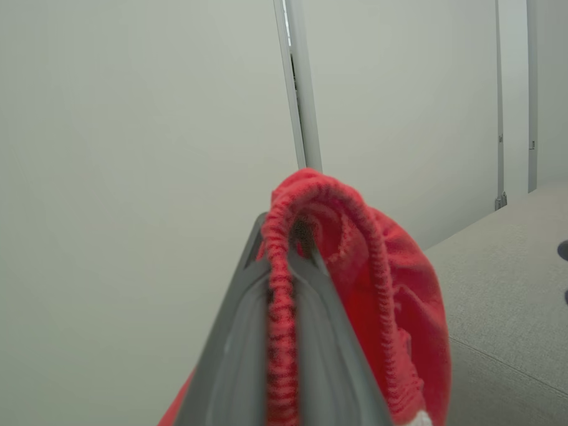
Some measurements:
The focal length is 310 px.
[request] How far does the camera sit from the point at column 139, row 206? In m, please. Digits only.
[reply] 0.57
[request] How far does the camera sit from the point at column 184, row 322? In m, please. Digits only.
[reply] 0.65
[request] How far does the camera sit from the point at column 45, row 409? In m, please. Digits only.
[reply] 0.53
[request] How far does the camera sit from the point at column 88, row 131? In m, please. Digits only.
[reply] 0.51
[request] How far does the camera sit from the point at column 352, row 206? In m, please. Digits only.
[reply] 0.09
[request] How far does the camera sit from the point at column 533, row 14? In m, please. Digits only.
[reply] 0.97
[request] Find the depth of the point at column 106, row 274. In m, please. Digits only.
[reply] 0.56
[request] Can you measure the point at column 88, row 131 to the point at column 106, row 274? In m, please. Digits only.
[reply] 0.25
